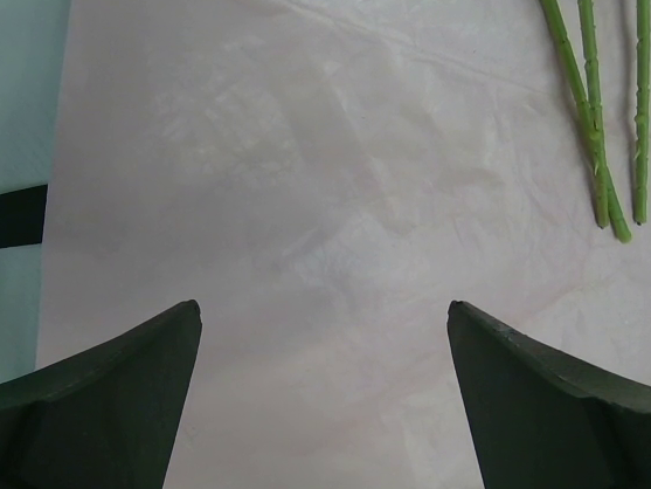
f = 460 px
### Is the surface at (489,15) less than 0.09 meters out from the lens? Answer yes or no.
no

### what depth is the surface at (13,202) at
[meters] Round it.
0.19 meters

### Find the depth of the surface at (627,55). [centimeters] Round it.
21 centimeters

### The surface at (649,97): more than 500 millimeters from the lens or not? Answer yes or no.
no

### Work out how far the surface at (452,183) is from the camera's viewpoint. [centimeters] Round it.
22 centimeters

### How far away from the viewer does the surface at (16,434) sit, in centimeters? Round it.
6 centimeters

